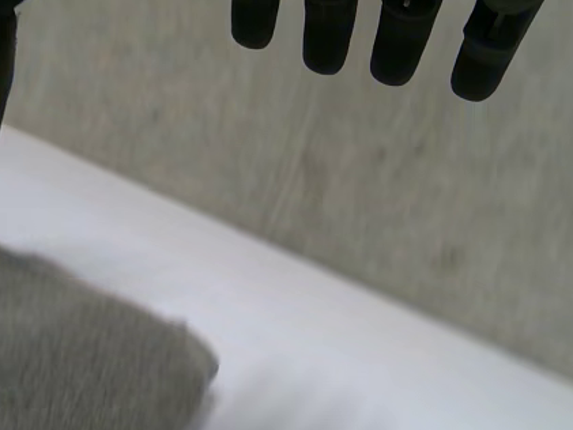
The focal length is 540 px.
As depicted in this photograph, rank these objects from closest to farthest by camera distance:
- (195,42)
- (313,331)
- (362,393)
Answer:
(362,393), (313,331), (195,42)

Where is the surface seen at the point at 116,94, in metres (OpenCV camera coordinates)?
(-0.241, -0.171, 0.751)

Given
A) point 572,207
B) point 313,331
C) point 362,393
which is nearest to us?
point 362,393

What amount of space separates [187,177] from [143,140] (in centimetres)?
8.6

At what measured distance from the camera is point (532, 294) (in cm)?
57.8

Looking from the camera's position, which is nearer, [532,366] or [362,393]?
[362,393]

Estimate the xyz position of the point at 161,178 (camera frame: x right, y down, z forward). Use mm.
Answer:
(-174, -50, 735)

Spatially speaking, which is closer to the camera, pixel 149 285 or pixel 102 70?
pixel 149 285

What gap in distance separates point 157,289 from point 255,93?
1.077 feet

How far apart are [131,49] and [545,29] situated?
497 mm

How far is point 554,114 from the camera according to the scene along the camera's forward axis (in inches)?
21.99

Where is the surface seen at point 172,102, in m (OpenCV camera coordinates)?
(-0.154, -0.150, 0.718)

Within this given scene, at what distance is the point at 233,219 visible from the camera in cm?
70.0

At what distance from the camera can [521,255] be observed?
579 millimetres

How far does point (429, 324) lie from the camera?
593 mm

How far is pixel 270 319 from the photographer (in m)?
0.450

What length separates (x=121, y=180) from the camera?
740 mm

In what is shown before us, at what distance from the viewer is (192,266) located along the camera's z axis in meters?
0.507

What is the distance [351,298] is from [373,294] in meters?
0.049

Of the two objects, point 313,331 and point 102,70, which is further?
point 102,70

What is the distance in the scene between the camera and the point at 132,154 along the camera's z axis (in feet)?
2.458

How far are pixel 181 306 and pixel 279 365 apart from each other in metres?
0.093

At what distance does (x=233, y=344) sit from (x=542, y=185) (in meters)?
0.368
